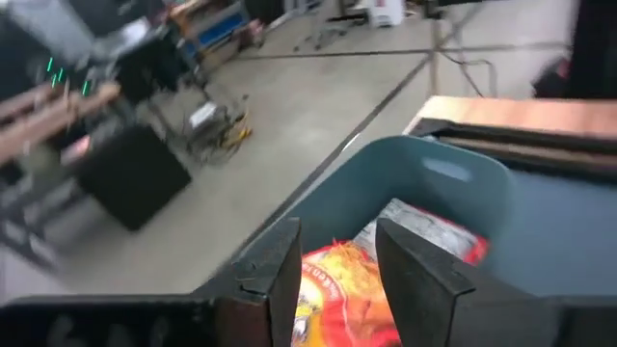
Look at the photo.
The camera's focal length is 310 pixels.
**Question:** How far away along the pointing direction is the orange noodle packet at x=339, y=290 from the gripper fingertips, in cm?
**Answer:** 12.4cm or so.

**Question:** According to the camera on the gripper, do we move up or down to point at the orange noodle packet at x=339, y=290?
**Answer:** Down from the camera's view.

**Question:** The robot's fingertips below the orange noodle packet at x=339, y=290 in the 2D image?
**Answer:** No.

